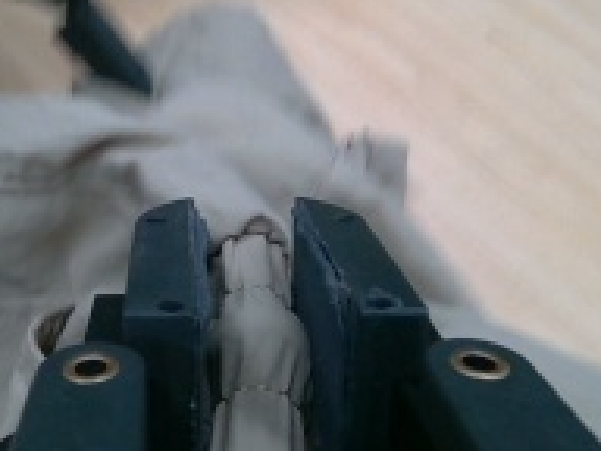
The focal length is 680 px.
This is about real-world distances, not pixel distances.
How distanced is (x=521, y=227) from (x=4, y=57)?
0.235 metres

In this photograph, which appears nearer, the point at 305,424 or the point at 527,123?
the point at 305,424

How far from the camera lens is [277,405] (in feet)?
0.305

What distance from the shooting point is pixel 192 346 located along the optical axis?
0.075m

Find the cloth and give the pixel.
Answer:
(61,192)

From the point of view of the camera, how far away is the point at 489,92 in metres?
0.345

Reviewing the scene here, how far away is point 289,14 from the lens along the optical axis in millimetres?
352

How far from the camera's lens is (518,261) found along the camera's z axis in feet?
0.928

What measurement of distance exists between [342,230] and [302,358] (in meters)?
0.019

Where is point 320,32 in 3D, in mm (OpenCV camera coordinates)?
(9, -97, 348)

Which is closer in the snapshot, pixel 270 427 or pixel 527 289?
pixel 270 427

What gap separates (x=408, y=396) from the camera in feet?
0.257

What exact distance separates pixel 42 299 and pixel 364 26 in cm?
24.9

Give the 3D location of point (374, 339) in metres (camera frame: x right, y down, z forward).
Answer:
(0.008, 0.013, 0.079)

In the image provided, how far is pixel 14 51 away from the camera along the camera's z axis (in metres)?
0.294

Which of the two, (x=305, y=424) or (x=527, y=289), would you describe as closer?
(x=305, y=424)

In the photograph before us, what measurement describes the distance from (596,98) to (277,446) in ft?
1.048

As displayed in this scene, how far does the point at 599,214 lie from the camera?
30.9 cm
